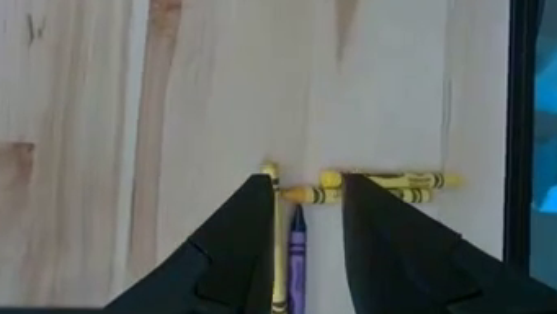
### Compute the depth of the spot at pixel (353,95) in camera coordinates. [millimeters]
293

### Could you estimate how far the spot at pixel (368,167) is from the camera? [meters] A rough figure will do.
0.30

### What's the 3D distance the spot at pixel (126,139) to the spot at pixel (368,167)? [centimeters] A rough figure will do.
13

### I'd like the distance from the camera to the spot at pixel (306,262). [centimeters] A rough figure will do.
28

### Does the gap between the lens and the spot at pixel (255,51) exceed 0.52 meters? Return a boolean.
false

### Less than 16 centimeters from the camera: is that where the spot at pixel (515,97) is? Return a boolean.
false

